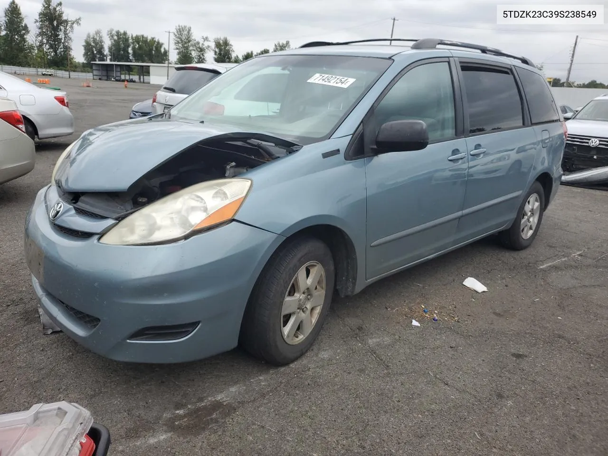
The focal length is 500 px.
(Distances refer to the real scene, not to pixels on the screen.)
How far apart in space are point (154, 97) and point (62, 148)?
1997mm

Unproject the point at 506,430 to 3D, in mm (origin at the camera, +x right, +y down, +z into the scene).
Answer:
(972, 972, 2391)

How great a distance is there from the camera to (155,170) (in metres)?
2.61

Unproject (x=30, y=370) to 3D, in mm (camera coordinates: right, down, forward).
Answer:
(-1407, 733, 2561)

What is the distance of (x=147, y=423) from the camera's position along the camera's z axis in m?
2.25

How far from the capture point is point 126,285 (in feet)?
7.00

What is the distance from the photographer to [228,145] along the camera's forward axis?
2.83 m

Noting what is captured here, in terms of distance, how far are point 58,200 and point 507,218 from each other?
146 inches

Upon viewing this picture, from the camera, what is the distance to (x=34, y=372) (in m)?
2.55

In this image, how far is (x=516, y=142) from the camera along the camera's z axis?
432 cm

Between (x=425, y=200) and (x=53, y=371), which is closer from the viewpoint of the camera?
(x=53, y=371)

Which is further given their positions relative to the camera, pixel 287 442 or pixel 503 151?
pixel 503 151

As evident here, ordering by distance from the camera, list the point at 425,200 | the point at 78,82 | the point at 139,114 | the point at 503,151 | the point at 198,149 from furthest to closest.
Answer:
the point at 78,82 > the point at 139,114 > the point at 503,151 > the point at 425,200 > the point at 198,149

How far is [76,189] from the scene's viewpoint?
8.30ft

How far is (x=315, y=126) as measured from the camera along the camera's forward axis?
301 centimetres

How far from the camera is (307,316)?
110 inches

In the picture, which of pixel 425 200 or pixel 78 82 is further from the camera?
pixel 78 82

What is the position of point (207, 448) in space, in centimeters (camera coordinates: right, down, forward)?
(-41, 94, 212)

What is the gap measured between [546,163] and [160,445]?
4.33 metres

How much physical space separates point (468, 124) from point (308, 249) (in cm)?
191

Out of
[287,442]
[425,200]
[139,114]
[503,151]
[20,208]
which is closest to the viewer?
[287,442]

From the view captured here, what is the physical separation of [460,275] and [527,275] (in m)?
0.66

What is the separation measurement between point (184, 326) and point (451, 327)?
1.94 m
